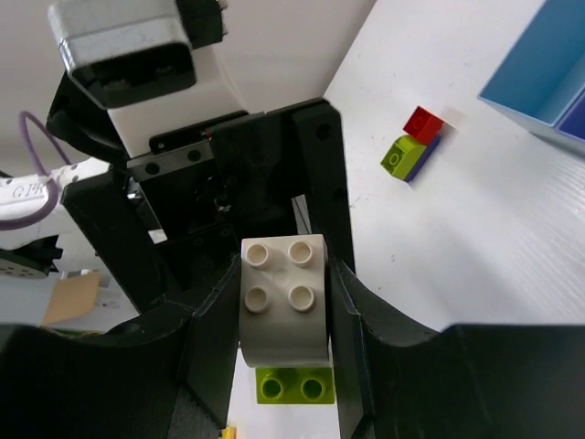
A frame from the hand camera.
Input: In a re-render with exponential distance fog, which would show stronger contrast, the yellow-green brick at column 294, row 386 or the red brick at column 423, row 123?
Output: the yellow-green brick
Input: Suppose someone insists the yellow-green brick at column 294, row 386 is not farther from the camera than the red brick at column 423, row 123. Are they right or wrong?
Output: right
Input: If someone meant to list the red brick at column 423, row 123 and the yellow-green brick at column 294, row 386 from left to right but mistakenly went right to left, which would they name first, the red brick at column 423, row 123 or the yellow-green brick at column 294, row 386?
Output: the red brick
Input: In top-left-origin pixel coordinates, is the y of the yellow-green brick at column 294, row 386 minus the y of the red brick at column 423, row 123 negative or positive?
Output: positive
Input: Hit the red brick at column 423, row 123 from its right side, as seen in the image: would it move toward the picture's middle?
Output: yes
